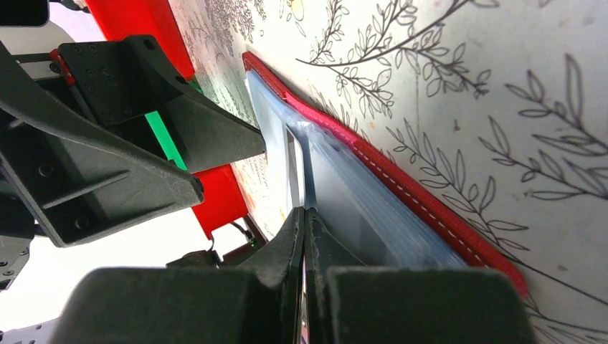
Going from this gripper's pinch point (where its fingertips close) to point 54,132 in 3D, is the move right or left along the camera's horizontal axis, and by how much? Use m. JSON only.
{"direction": "left", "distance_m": 0.107}

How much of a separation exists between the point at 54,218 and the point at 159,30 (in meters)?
0.291

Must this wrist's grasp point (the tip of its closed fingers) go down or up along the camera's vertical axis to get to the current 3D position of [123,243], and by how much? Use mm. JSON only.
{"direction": "down", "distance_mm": 133}

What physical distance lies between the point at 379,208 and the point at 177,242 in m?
0.753

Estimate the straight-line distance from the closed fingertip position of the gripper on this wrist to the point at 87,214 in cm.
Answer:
11.2

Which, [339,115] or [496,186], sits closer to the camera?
[496,186]

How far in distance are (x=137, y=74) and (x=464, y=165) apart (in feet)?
0.719

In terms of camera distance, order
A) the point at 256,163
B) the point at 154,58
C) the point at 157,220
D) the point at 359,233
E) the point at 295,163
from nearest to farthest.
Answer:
the point at 359,233 < the point at 295,163 < the point at 154,58 < the point at 256,163 < the point at 157,220

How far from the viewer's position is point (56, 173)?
15.0 centimetres

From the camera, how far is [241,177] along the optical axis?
1.394 feet

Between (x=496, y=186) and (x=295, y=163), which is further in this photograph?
(x=295, y=163)

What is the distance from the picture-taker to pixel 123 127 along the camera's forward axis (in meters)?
0.204

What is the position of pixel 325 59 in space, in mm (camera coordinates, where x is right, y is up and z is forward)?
(6, 37, 97)

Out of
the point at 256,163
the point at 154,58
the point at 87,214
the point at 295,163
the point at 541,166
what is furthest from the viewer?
the point at 256,163

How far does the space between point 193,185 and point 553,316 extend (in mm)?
124

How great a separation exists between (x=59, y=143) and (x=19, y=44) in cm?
7.8

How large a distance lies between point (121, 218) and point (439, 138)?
0.496 feet

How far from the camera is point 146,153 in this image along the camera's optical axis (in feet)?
0.450

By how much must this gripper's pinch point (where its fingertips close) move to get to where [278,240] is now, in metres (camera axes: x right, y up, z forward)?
(-0.008, -0.003, -0.049)

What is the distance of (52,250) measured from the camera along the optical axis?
62.3cm

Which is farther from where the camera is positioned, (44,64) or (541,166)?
(44,64)

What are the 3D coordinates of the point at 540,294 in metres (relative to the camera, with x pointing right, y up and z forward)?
(0.047, -0.024, 0.061)

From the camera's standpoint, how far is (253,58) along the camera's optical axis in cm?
15.9

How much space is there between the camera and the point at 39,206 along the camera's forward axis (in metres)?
0.144

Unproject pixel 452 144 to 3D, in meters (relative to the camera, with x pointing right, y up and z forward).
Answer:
(0.031, 0.007, 0.066)

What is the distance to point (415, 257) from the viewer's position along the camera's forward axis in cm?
7.6

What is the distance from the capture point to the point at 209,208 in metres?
0.495
